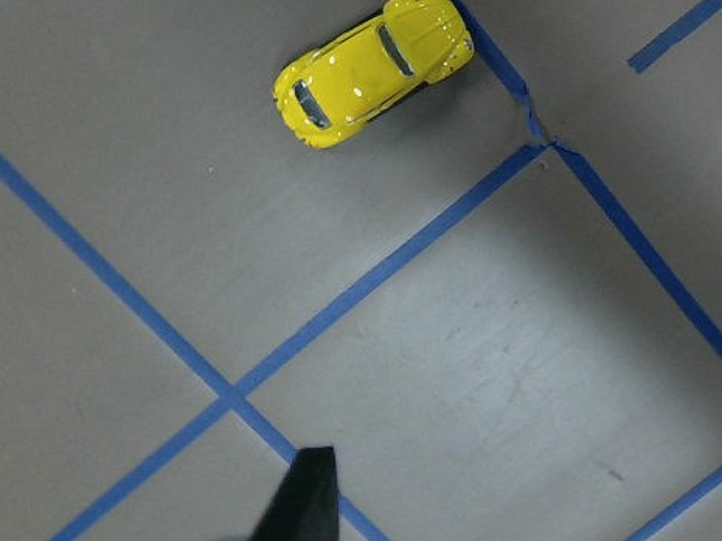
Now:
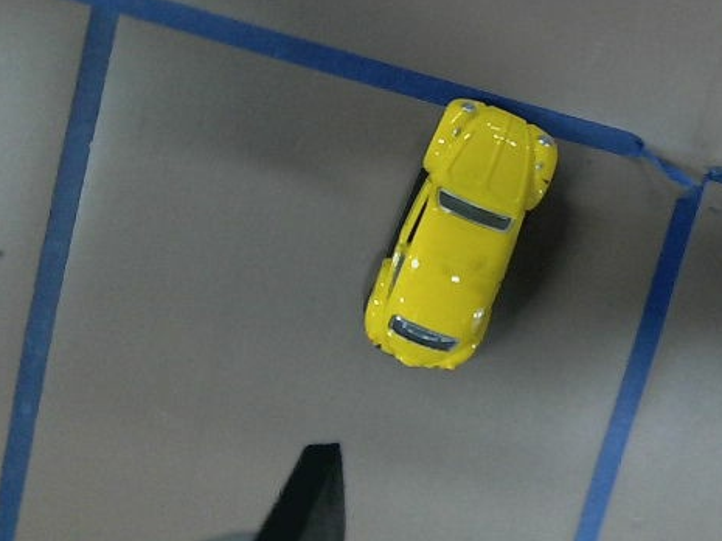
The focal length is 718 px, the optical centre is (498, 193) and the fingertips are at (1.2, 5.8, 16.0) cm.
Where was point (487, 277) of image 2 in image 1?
[377, 97]
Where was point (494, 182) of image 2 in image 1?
[418, 45]
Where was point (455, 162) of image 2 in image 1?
[404, 15]
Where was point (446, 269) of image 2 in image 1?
[353, 74]
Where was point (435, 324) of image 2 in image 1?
[324, 104]
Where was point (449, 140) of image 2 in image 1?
[409, 0]
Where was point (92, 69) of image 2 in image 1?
out of view
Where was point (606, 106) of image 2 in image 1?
[520, 53]
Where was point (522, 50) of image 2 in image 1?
out of view
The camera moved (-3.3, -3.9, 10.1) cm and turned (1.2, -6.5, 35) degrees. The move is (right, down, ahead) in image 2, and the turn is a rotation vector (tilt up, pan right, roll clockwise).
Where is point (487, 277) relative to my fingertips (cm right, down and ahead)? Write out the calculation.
In image 1: (377, 97)
Lens distortion: small
Corrected for the turn = (377, 97) rotated by (-1.2, 6.5, -35) degrees = (427, 174)
Shift in y = 174 - 277 = -103 px
Pixels from centre = 174 - 193 = -19 px
Depth = (focal length * move down - pixels from centre * move ahead) / shift = (718 * (-3.9) - (-19) * 10.1) / (-103) = (-2800.2 - (-191.9)) / (-103) = -2608.3 / (-103) = 25.3 cm
Right of the camera = (x - centre x) * depth / focal length = (487 - 498) * 25.3 / 718 = -0.4 cm
Down from the camera = (y - centre y) * depth / focal length = (277 - 193) * 25.3 / 718 = 3.0 cm
Offset = (right, down, depth) - fingertips = (-0.4, 3.0, 25.3) - (1.2, 5.8, 16.0) = (-1.6, -2.8, 9.3) cm
Between the fingers? no
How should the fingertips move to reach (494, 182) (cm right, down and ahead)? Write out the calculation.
In image 1: (418, 45)
Lens distortion: small
Corrected for the turn = (418, 45) rotated by (-1.2, 6.5, -35) degrees = (430, 109)
Shift in y = 109 - 182 = -73 px
Pixels from centre = 109 - 193 = -84 px
Depth = (focal length * move down - pixels from centre * move ahead) / shift = (718 * (-3.9) - (-84) * 10.1) / (-73) = (-2800.2 - (-848.4)) / (-73) = -1951.8 / (-73) = 26.7 cm
Right of the camera = (x - centre x) * depth / focal length = (494 - 498) * 26.7 / 718 = -0.1 cm
Down from the camera = (y - centre y) * depth / focal length = (182 - 193) * 26.7 / 718 = -0.4 cm
Offset = (right, down, depth) - fingertips = (-0.1, -0.4, 26.7) - (1.2, 5.8, 16.0) = (-1.3, -6.2, 10.7) cm
Between the fingers? no
